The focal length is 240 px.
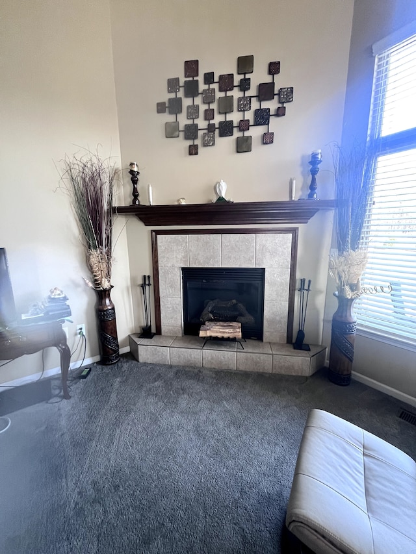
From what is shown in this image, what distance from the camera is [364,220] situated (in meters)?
1.89

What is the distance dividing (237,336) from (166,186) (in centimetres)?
167

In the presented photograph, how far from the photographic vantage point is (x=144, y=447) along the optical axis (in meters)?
1.48

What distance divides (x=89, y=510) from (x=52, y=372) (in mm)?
1450

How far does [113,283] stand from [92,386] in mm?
1008

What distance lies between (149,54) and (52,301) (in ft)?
8.02

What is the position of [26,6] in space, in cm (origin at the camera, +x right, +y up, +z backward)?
(-140, 209, -182)

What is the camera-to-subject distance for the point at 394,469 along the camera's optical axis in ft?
3.17

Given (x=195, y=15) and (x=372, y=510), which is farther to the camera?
(x=195, y=15)

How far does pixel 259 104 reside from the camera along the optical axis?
2139 mm

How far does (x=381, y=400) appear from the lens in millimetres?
1865

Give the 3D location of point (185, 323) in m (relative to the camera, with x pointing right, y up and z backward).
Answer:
(-0.25, -0.52, -2.64)

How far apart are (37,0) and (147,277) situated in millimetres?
2406

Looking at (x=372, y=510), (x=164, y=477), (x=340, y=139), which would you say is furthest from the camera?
(x=340, y=139)

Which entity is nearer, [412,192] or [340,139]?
[412,192]

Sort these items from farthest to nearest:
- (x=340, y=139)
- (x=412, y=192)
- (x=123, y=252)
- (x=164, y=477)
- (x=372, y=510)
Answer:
1. (x=123, y=252)
2. (x=340, y=139)
3. (x=412, y=192)
4. (x=164, y=477)
5. (x=372, y=510)

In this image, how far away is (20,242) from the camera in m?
1.98

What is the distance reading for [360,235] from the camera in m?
1.88

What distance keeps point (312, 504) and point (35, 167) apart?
2.73 metres

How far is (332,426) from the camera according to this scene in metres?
1.13

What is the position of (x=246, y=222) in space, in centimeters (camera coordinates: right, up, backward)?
(37, 53, -227)

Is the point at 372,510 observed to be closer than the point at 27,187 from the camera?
Yes

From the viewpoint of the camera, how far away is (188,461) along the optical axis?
4.53 ft
